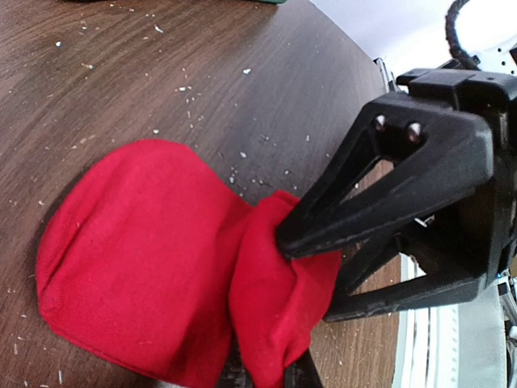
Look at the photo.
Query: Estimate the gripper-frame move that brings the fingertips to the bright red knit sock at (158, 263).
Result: 38mm to the left, 31mm up and 7mm forward
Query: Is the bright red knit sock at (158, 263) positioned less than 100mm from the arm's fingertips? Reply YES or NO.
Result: YES
